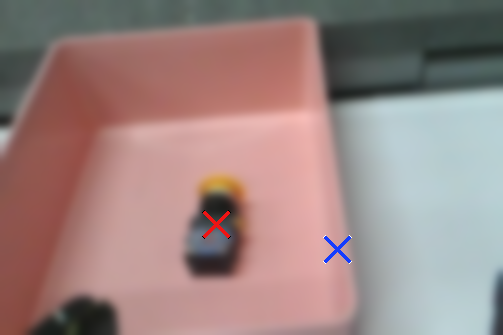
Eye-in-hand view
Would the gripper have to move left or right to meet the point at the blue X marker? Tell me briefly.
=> Right.
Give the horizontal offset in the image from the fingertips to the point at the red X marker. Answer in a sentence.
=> I'd say 6.0cm left.
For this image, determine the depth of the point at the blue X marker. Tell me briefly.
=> Looks like 35.6cm.
